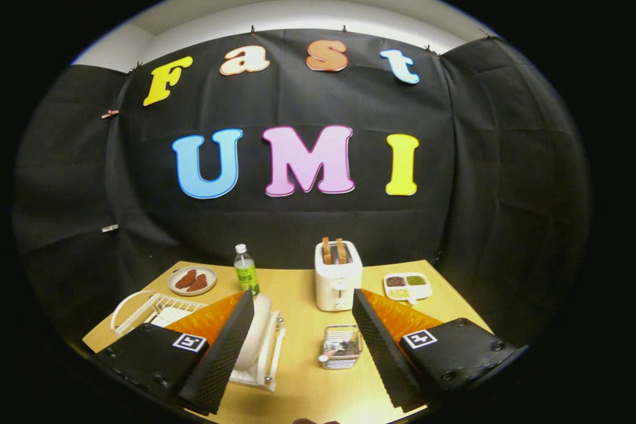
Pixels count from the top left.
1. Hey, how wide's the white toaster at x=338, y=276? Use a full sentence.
From the image, the width of the white toaster at x=338, y=276 is estimated at 0.116 m.
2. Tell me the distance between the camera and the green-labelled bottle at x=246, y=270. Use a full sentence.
The green-labelled bottle at x=246, y=270 sits 0.517 m from the camera.
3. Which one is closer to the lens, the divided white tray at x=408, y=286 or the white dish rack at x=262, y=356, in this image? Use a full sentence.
Looking at the divided white tray at x=408, y=286 and the white dish rack at x=262, y=356, what sits nearer the lens is the white dish rack.
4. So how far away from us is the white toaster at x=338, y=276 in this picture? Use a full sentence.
From the viewpoint of this photo, the white toaster at x=338, y=276 is 0.449 m away.
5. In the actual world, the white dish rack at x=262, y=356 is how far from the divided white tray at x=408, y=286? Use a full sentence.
The distance from the white dish rack at x=262, y=356 to the divided white tray at x=408, y=286 is 0.494 m.
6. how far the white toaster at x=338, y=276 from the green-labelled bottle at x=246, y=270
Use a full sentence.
The green-labelled bottle at x=246, y=270 lies at a distance from the white toaster at x=338, y=276 of about 0.251 m.
